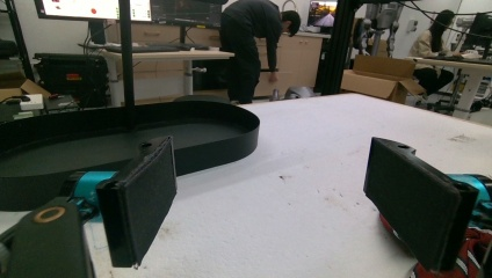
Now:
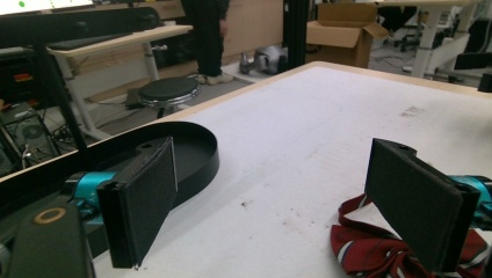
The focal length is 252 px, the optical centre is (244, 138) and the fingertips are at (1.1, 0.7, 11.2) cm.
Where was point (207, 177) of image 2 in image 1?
[243, 150]
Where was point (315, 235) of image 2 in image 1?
[361, 214]
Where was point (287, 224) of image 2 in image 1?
[329, 200]
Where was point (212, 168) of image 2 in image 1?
[250, 144]
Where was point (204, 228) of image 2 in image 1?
[239, 188]
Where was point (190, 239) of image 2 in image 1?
[224, 194]
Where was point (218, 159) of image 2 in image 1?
[256, 139]
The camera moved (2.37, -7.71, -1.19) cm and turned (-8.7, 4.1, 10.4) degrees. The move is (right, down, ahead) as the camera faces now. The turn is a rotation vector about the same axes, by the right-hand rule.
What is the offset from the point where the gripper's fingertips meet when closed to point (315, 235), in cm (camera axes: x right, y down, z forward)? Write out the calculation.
Match in image 1: (361, 214)
Lens distortion: small
Corrected for the turn = (361, 214) rotated by (8.7, -4.1, -10.4) degrees = (345, 153)
Parallax in y = 153 - 235 = -82 px
Pixels from centre = 153 - 138 = 15 px
Depth = (focal length · move down - pixels from centre · move ahead) / parallax = (252 · (-7.71) - 15 · (-1.19)) / (-82) = (-1942.92 - (-17.85)) / (-82) = -1925.07 / (-82) = 23.5 cm
Right of the camera = (x - centre x) · depth / focal length = (315 - 244) · 23.5 / 252 = 6.6 cm
Down from the camera = (y - centre y) · depth / focal length = (235 - 138) · 23.5 / 252 = 9.0 cm
Offset = (right, down, depth) - fingertips = (6.6, 9.0, 23.5) - (1.1, 0.7, 11.2) = (5.5, 8.3, 12.3) cm
Between the fingers? no
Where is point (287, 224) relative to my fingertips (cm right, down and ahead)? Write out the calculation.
Match in image 1: (329, 200)
Lens distortion: small
Corrected for the turn = (329, 200) rotated by (8.7, -4.1, -10.4) degrees = (314, 146)
Parallax in y = 146 - 224 = -78 px
Pixels from centre = 146 - 138 = 8 px
Depth = (focal length · move down - pixels from centre · move ahead) / parallax = (252 · (-7.71) - 8 · (-1.19)) / (-78) = (-1942.92 - (-9.52)) / (-78) = -1933.4 / (-78) = 24.8 cm
Right of the camera = (x - centre x) · depth / focal length = (287 - 244) · 24.8 / 252 = 4.2 cm
Down from the camera = (y - centre y) · depth / focal length = (224 - 138) · 24.8 / 252 = 8.5 cm
Offset = (right, down, depth) - fingertips = (4.2, 8.5, 24.8) - (1.1, 0.7, 11.2) = (3.1, 7.8, 13.6) cm
Between the fingers? no
